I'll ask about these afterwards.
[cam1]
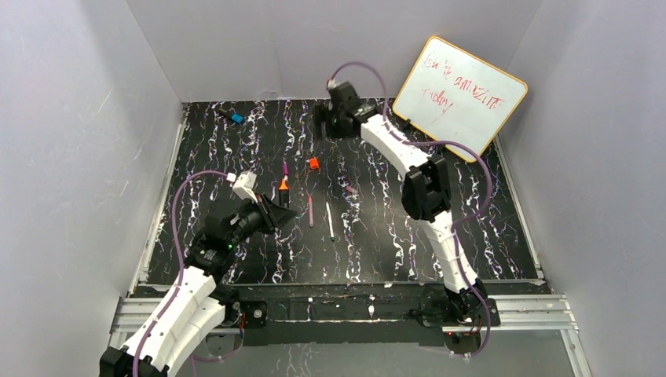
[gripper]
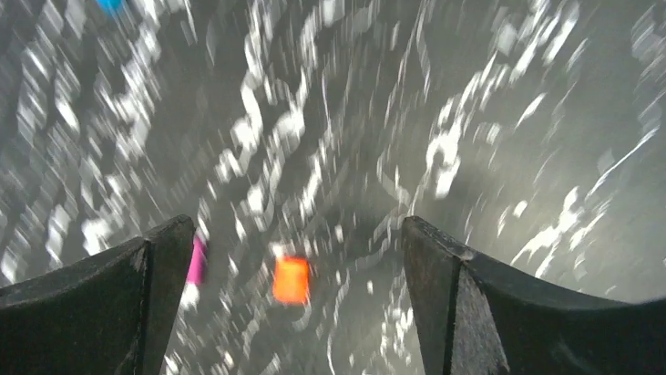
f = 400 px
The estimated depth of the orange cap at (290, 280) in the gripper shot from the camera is 32.3 cm.
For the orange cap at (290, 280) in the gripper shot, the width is 3.0 cm.
